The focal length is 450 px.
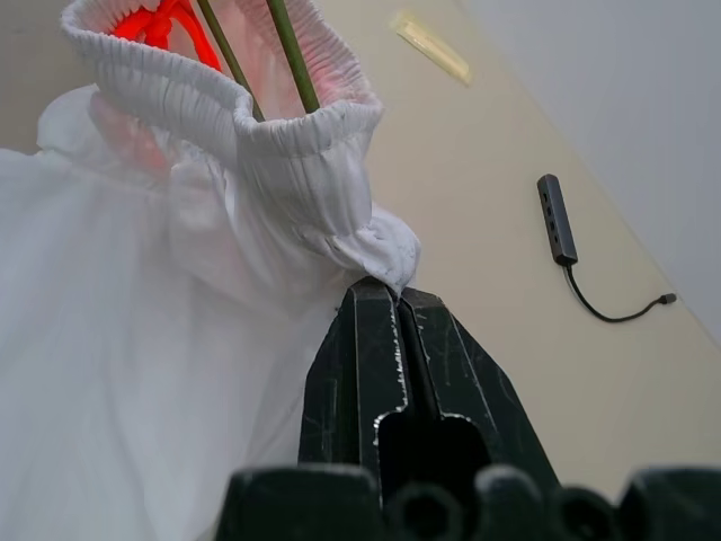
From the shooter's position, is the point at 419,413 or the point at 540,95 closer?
the point at 419,413

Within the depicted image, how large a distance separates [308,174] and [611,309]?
518 millimetres

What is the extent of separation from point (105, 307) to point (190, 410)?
0.216 feet

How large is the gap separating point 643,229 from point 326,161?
61.3 centimetres

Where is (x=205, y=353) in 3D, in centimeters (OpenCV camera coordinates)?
(-7.4, 4.2, 22.1)

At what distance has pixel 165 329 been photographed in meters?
0.221

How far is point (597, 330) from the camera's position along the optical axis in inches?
18.46

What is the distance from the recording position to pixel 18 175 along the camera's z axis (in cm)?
23.2

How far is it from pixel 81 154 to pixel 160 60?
0.509ft

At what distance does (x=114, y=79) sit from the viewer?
0.113 metres

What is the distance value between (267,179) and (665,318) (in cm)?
61.5

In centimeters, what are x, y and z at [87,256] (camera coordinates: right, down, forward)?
(-13.3, -0.6, 22.0)

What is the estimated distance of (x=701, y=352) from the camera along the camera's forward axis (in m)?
0.558

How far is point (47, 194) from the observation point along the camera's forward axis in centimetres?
21.9

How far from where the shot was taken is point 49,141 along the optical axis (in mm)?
230

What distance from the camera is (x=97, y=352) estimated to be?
211mm

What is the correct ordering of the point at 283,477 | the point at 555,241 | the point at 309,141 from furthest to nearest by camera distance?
1. the point at 555,241
2. the point at 309,141
3. the point at 283,477

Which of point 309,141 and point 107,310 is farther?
point 107,310

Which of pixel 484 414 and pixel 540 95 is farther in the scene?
pixel 540 95

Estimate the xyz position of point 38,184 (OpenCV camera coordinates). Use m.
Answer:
(-0.156, -0.042, 0.218)

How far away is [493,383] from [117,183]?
9.14 inches

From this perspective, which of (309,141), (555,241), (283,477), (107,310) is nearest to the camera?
(283,477)

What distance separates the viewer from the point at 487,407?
60 mm
